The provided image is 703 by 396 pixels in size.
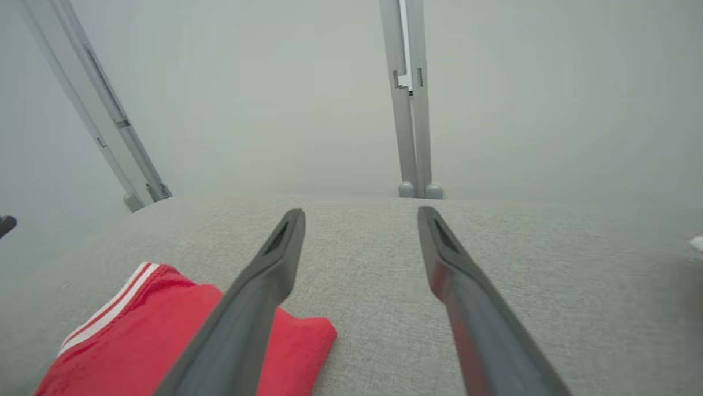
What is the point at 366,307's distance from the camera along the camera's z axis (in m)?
0.244

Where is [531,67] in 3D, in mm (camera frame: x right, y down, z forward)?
(314, -228, 489)

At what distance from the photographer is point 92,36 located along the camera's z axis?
88.1cm

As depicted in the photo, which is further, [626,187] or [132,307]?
[626,187]

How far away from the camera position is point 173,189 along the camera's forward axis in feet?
3.716

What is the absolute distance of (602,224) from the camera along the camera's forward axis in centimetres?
28.8

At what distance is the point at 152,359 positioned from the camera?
20.8 cm

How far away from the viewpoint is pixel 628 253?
0.248 meters

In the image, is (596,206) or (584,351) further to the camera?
(596,206)

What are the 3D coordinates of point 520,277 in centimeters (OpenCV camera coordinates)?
(14.4, 6.8, 24.3)

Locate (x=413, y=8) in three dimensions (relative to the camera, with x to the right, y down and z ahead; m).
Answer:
(0.115, -0.350, 0.518)

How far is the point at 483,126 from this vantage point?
0.572 meters

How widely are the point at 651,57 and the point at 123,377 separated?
0.753 meters

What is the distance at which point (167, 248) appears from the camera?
40.0cm

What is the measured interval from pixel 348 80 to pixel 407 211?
395 mm

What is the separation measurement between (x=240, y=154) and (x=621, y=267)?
89.7 centimetres

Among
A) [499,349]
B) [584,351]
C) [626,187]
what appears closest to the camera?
[499,349]

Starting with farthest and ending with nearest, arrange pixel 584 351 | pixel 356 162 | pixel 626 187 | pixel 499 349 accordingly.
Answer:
pixel 356 162 > pixel 626 187 > pixel 584 351 > pixel 499 349

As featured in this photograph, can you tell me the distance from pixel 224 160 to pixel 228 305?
0.960 m

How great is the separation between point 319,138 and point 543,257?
592mm

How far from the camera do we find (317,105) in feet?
2.309

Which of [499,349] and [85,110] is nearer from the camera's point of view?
[499,349]

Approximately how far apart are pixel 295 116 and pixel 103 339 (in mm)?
617
